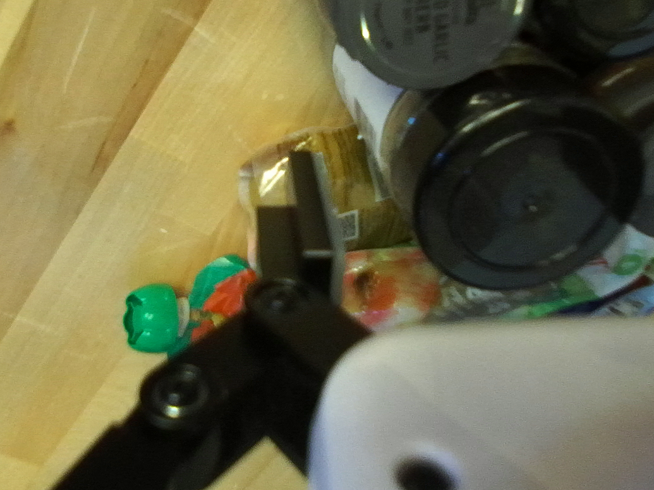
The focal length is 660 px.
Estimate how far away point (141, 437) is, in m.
0.098
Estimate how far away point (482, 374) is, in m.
0.083
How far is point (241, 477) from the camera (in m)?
0.388
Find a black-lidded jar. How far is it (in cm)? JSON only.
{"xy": [507, 157], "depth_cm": 14.7}
